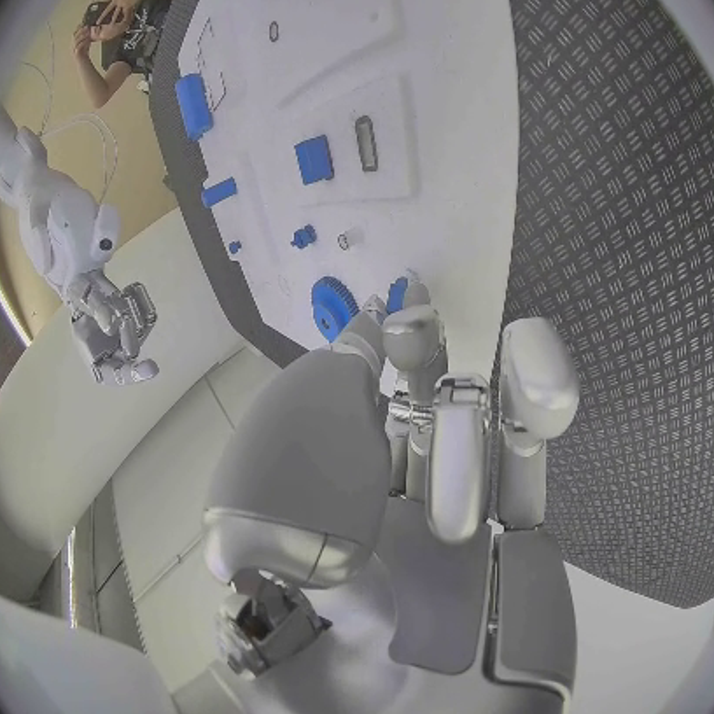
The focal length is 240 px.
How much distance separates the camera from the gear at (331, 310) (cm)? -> It's 21.1 centimeters away.
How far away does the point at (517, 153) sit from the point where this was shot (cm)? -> Roughly 7.3 centimeters from the viewpoint.
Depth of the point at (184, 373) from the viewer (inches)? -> 53.9 inches.
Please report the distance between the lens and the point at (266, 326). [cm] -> Close to 43.1 centimeters.
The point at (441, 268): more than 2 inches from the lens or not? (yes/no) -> yes
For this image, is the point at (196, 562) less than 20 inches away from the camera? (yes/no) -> no
